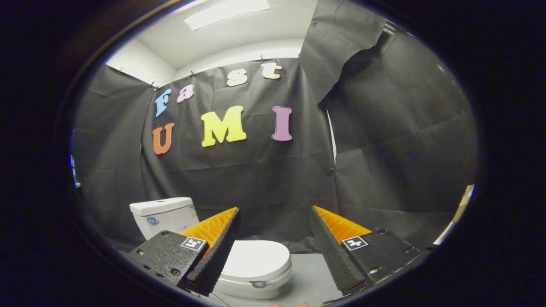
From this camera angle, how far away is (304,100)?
1.038 metres

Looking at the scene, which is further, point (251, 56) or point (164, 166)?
point (251, 56)

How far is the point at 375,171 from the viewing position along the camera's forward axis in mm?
520

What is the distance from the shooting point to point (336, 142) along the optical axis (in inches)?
34.12

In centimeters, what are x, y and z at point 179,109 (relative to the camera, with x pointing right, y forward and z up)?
(-99.7, 106.7, 54.7)

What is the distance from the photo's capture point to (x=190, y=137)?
104.5 centimetres

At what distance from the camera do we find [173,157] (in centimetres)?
102.1

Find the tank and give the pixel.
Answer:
(164, 215)

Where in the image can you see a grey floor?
[311,277]

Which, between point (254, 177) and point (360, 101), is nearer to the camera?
point (360, 101)

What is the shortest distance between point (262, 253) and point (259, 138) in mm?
886

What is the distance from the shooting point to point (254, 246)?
0.554 metres

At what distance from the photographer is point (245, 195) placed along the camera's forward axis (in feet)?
3.401

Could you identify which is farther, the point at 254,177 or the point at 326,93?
the point at 254,177

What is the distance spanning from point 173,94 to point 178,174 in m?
1.066

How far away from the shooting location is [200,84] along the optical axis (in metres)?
1.098

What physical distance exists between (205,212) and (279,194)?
70.2 centimetres

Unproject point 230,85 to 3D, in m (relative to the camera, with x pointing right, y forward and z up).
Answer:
(-0.445, 1.099, 0.773)

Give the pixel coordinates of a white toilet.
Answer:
[256,273]

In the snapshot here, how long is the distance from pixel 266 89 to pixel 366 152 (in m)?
0.975
